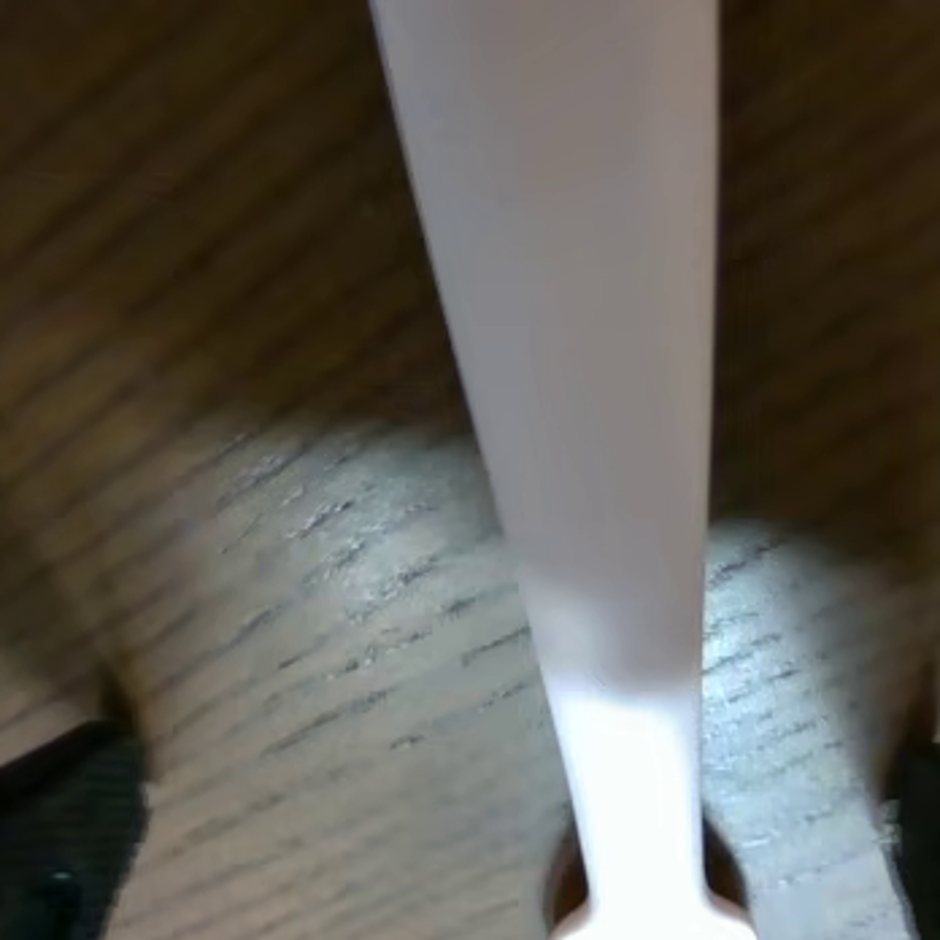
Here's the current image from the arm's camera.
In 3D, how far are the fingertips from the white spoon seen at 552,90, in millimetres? Around 71 millimetres.
